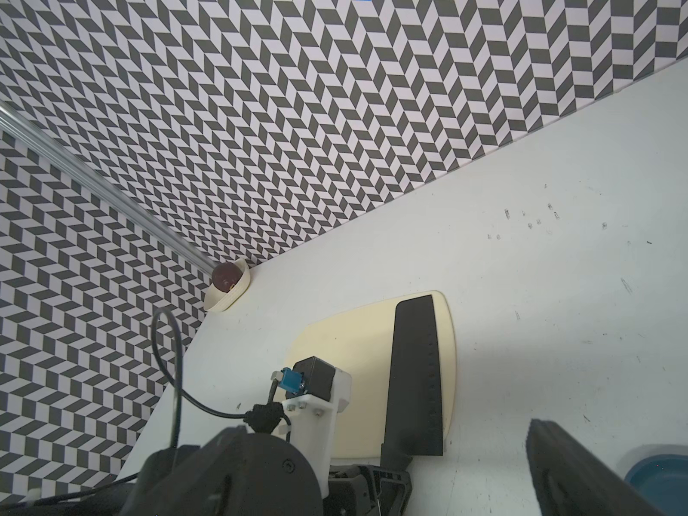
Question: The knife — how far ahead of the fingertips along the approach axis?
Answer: 19 cm.

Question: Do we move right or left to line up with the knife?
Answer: Right.

